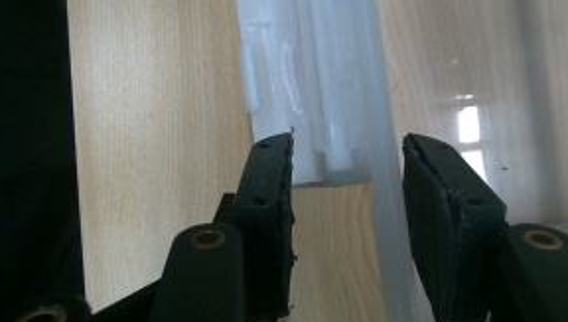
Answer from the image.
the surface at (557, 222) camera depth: 158 millimeters.
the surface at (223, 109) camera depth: 185 millimeters.
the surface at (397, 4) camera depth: 170 millimeters.
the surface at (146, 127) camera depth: 192 millimeters.
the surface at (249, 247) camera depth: 80 millimeters.
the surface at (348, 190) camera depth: 174 millimeters.
